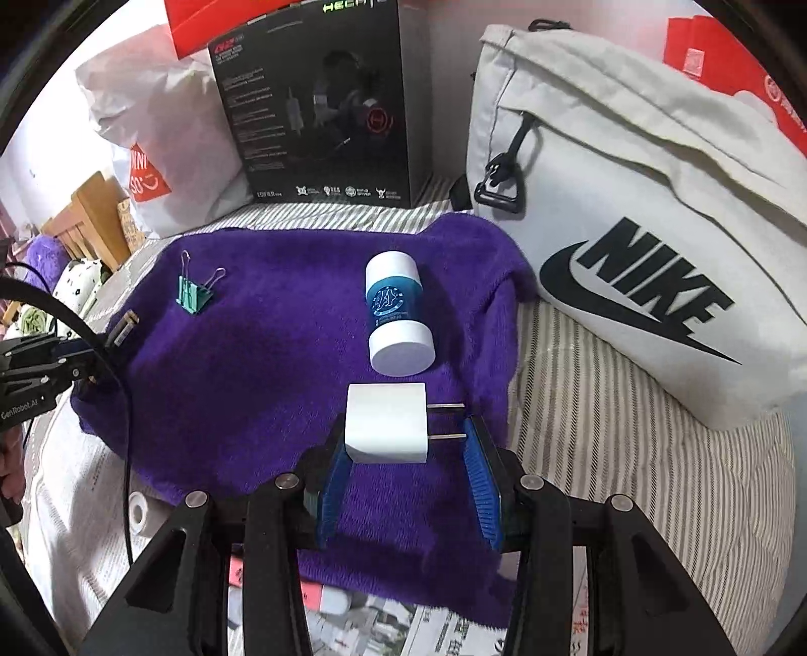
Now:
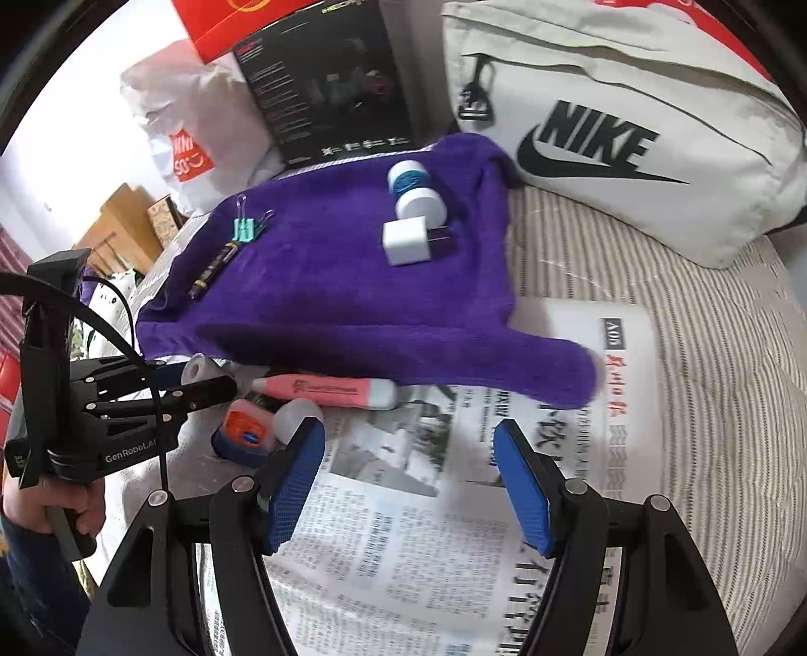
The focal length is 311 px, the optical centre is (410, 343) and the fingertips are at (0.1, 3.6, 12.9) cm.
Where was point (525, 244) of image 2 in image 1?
[528, 407]
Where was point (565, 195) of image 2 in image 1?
[587, 327]
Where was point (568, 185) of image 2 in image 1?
[597, 324]
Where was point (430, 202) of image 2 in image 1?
[415, 350]
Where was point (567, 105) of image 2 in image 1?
[634, 229]
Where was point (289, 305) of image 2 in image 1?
[230, 440]
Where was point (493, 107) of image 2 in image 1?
[526, 193]
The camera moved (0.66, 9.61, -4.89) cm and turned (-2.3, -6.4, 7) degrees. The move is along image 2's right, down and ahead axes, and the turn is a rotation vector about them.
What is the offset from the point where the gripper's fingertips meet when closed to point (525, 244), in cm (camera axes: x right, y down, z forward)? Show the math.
Same point in image 1: (528, 407)
Lens distortion: too large to triangulate
Depth by eye ≈ 21.4 cm
Right of the camera ≈ 8.7 cm
Down from the camera ≈ -7.4 cm
Offset = (right, down, depth) − fingertips = (8.7, -7.4, 21.4) − (0.1, 3.6, 12.9) = (8.6, -11.0, 8.5) cm
Is that point where the fingertips would close? no
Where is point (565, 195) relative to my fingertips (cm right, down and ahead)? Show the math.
Same point in image 1: (587, 327)
Lens distortion: too large to triangulate
Depth by eye ≈ 22.6 cm
Right of the camera ≈ 13.6 cm
Down from the camera ≈ -13.0 cm
Offset = (right, down, depth) − fingertips = (13.6, -13.0, 22.6) − (0.1, 3.6, 12.9) = (13.5, -16.6, 9.7) cm
Is that point where the fingertips would close? no
